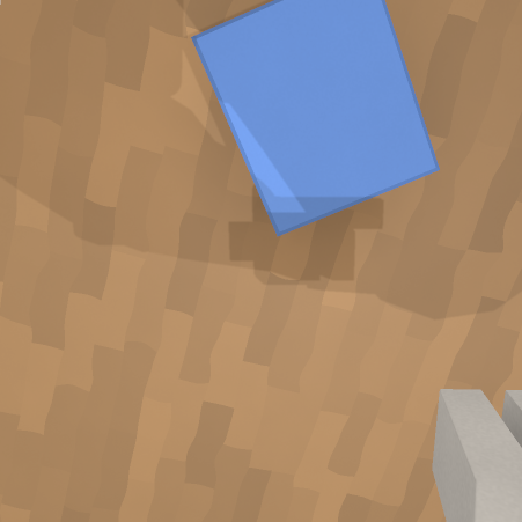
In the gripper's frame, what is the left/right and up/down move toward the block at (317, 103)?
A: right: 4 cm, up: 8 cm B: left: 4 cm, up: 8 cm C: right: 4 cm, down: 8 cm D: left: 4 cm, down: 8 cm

B

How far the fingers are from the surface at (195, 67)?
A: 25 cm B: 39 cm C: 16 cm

C

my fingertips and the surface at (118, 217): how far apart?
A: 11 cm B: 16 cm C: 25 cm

B

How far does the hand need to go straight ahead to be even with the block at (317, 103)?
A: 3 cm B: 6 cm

B

